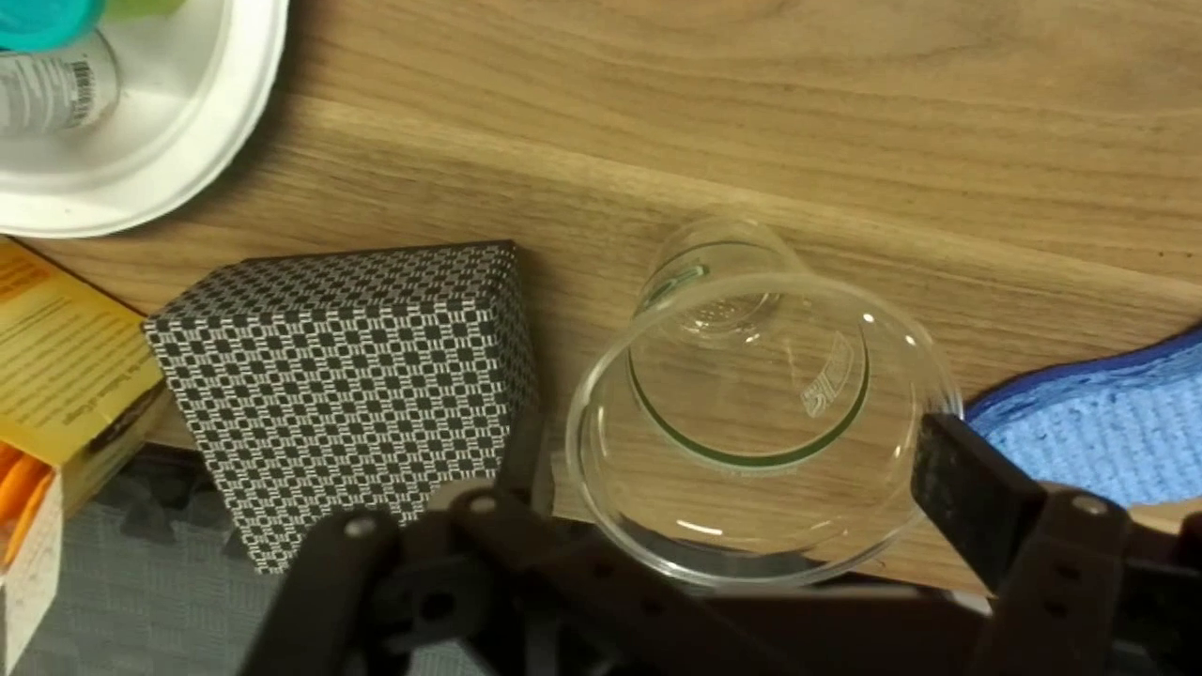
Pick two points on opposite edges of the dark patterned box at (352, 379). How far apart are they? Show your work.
True size ≈ 12.1 cm
Edges: (195, 441), (525, 312)
Apparent size = √((525 − 195)² + (441 − 312)²) = 354 px
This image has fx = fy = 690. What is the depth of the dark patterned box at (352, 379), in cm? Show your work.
Distance = focal length × true size ÷ apparent size = 690 × 12.1 ÷ 354 = 23.6 cm
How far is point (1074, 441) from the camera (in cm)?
26.7
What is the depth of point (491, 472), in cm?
23.7
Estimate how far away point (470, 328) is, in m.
0.211
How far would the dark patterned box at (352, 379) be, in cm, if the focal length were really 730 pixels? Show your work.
Distance = focal length × true size ÷ apparent size = 730 × 12.1 ÷ 354 = 25.0 cm
